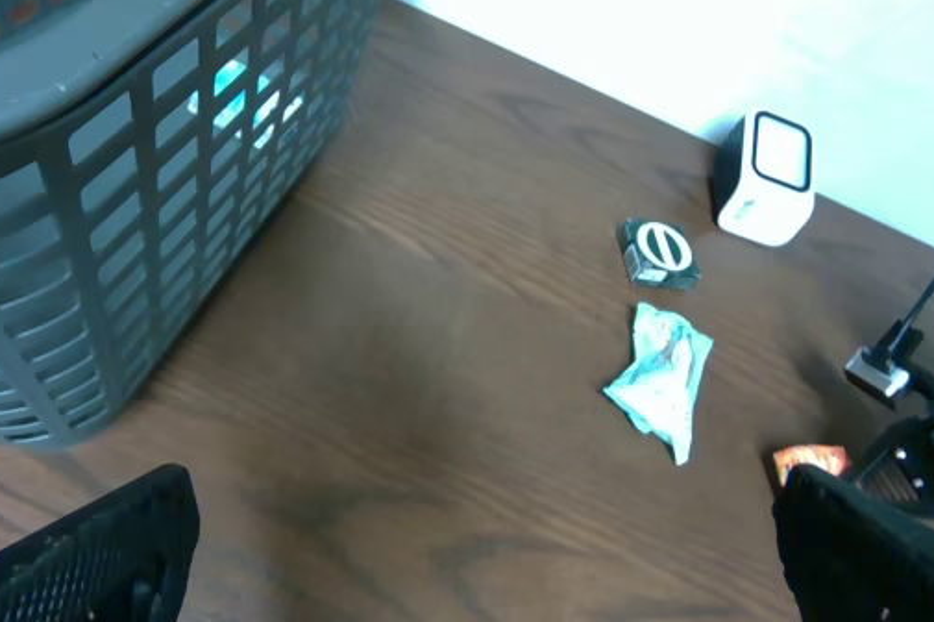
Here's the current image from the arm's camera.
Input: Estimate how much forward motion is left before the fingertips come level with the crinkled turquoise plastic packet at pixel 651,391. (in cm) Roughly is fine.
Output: 30
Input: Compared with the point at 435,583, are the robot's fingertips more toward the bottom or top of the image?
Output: top
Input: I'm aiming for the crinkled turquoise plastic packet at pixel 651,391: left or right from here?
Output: right
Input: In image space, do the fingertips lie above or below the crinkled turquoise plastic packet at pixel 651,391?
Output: below
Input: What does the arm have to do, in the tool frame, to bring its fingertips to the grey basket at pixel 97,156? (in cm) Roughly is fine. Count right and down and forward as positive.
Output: -11, -3, 11
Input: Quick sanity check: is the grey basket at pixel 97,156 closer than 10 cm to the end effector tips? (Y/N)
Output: N
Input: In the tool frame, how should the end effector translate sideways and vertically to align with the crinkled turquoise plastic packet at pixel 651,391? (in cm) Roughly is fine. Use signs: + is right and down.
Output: 13, 19
